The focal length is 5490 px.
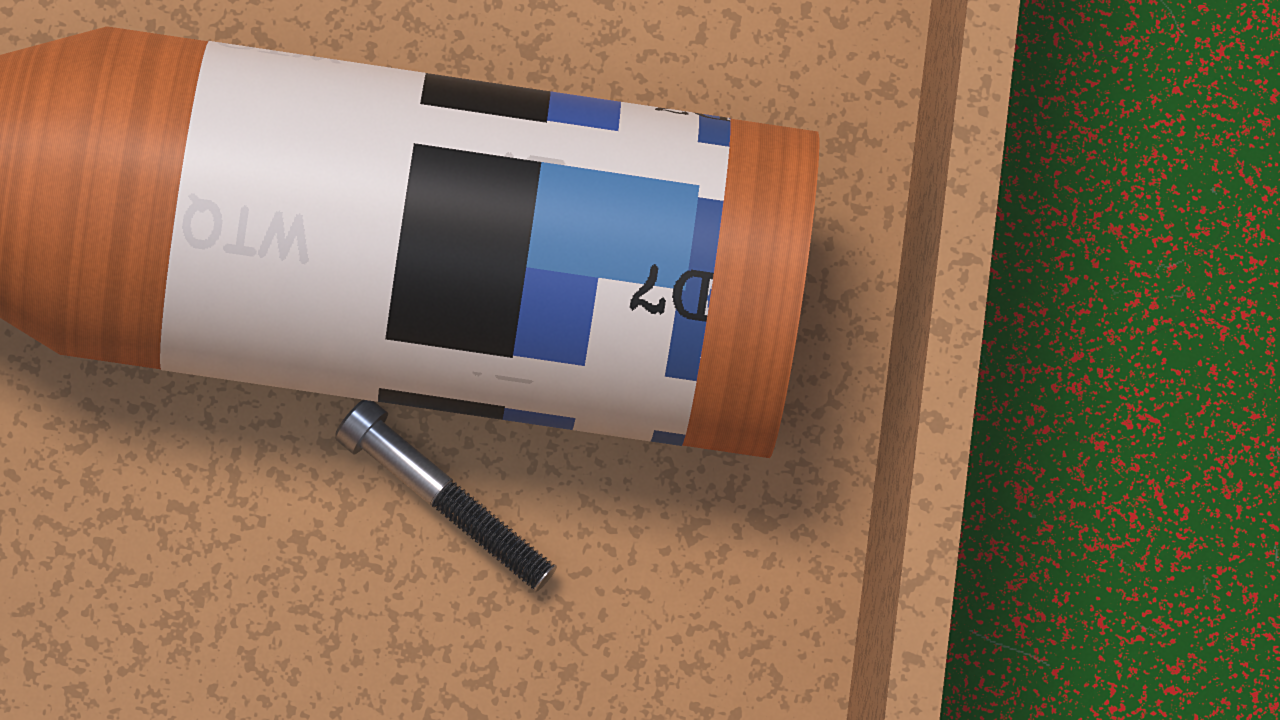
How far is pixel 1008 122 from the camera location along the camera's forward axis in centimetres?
97.4

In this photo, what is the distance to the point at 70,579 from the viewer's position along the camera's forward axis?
0.93 metres

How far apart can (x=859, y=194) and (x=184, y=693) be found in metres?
0.15

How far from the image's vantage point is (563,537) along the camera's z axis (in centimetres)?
93.9

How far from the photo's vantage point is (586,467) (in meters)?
0.94

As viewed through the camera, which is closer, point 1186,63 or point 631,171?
point 631,171

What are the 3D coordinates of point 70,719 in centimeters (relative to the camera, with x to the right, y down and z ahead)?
(-9.6, 6.0, 92.2)

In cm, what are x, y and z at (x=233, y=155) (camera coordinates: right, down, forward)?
(-6.6, -3.3, 89.8)

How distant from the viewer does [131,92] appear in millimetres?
901

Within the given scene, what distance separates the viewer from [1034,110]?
97.6 centimetres

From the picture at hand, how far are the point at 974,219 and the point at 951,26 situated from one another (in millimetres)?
51

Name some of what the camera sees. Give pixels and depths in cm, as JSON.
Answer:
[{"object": "bolt", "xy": [441, 491], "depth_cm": 93.2}]

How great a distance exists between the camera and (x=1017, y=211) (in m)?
0.97

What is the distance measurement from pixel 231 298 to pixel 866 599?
0.393ft

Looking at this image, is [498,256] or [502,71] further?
[502,71]

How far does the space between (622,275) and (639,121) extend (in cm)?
3.0

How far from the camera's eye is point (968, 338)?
880mm
